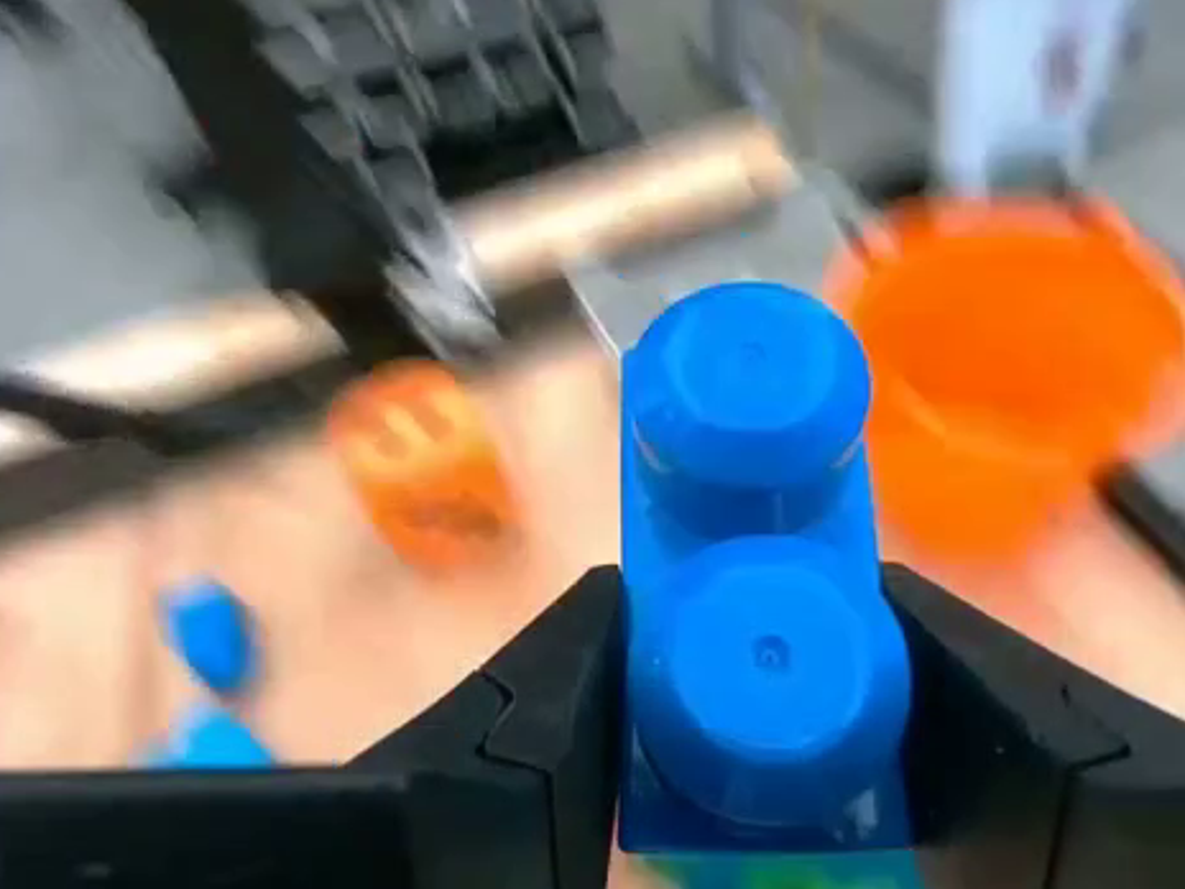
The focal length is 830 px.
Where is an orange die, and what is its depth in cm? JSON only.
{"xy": [412, 440], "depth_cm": 45.5}
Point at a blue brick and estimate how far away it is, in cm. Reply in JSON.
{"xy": [769, 657], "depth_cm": 7.7}
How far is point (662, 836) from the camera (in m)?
0.085
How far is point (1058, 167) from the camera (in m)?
2.043
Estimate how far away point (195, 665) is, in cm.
44.6
